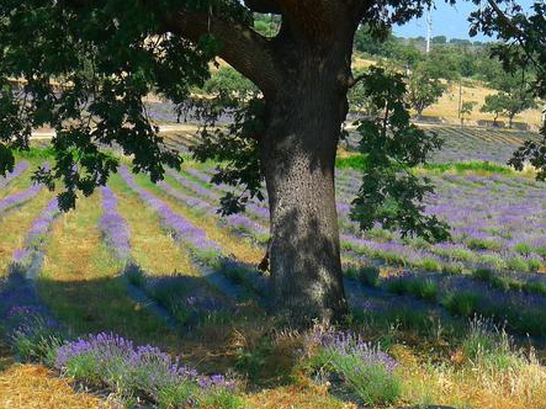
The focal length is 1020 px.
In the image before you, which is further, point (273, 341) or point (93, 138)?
point (93, 138)

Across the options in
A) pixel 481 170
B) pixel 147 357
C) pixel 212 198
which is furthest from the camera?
pixel 481 170

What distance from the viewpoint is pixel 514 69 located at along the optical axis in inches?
586

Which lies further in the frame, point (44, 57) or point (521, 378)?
point (44, 57)

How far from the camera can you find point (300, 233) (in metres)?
13.9

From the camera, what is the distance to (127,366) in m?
11.6

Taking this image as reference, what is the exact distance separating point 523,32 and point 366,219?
3.50 m

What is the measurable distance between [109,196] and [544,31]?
107 feet

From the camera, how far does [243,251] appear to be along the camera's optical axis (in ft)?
87.7

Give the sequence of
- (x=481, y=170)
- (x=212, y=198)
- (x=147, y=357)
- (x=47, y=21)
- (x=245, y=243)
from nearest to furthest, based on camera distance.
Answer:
(x=147, y=357)
(x=47, y=21)
(x=245, y=243)
(x=212, y=198)
(x=481, y=170)

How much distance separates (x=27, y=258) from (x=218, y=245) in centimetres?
541

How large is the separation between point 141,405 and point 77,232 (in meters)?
20.2

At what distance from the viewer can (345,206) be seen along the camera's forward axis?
3804 cm

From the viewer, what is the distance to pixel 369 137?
14.9 metres

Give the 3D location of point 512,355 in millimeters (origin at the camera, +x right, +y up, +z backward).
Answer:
(3115, -1967, -13173)

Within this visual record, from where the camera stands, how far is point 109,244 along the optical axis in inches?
1083

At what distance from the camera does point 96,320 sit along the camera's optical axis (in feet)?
55.2

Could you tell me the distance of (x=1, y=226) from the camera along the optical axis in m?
31.2

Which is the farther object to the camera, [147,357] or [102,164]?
[102,164]

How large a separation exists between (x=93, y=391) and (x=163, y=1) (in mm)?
4760

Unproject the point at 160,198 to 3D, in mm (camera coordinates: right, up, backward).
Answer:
(-4819, 244, -44240)

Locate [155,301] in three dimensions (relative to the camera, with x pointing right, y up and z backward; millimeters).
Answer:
(-2089, -1731, -18414)

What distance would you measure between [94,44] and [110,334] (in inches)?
161
